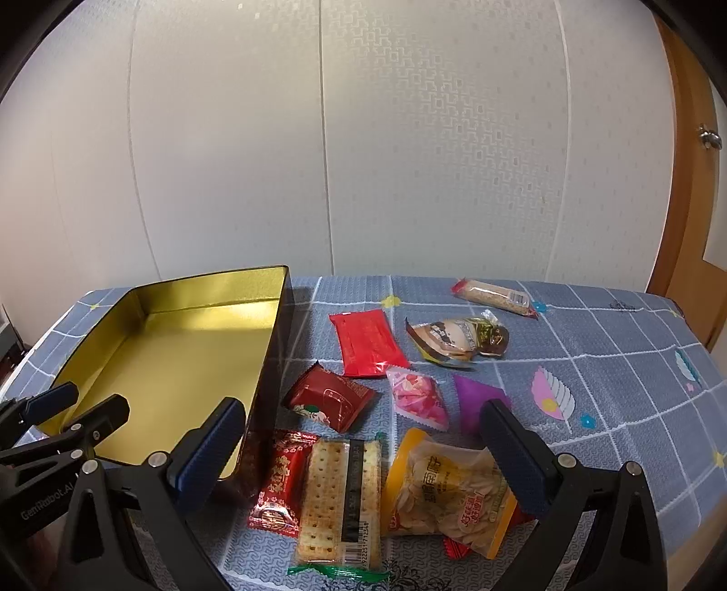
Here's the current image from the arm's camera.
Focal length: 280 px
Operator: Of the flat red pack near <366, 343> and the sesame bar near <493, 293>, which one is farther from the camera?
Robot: sesame bar
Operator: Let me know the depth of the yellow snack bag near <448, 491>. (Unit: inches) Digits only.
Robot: 5.0
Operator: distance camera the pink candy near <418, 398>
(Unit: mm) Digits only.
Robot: 198
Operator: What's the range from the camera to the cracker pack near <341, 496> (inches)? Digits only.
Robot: 5.6
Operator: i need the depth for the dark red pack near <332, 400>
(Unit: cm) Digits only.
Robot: 19.8
